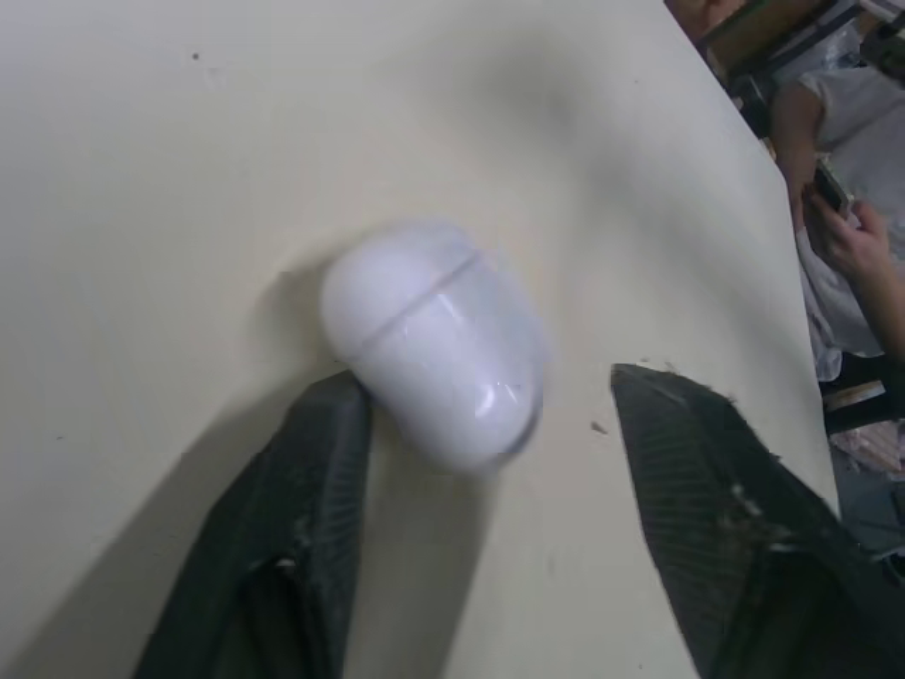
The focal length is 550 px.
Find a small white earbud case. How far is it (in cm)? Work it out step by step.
Position in the image: (431, 341)
Edges: (361, 243), (527, 438)
Size in pixels = √((527 - 361)² + (438 - 243)²) = 256 px
Real size ≈ 4.4 cm
Depth = focal length · real size / size in pixels = 550 · 4.4 / 256 = 9.5 cm
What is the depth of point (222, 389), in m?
0.09
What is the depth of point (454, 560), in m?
0.10
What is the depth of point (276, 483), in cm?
6.8
